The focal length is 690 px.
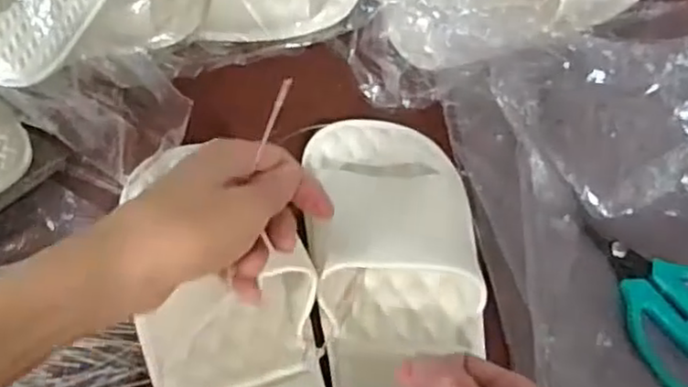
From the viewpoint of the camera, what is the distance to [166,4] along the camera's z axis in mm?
512

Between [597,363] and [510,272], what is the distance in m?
0.072

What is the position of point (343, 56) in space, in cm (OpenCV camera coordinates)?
(-0.2, -10.8, 53.1)

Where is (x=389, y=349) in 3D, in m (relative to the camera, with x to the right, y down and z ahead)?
(0.025, 0.093, 0.426)

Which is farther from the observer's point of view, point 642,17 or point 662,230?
point 642,17

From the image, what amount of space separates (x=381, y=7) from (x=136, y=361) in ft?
1.049

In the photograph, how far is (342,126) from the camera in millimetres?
504

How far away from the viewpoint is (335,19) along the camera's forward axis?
542mm

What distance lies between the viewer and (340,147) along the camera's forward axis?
0.496 meters

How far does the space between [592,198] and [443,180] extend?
10.0 cm

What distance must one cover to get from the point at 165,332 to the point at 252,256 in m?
0.116

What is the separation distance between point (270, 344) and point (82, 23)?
0.732 ft

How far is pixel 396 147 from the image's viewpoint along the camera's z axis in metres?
0.497

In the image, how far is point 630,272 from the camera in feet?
1.549

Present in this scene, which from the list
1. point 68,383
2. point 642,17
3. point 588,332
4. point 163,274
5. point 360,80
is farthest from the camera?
point 642,17

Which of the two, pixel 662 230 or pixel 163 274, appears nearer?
pixel 163 274

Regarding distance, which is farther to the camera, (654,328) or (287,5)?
(287,5)

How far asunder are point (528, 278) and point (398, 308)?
0.082 m

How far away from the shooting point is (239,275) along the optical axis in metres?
0.333

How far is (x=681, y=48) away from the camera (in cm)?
51.8

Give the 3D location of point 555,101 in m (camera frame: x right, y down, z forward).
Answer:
(0.146, -0.066, 0.494)

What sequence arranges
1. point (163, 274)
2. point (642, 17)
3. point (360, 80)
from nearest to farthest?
point (163, 274) < point (360, 80) < point (642, 17)

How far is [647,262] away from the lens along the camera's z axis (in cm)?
47.9
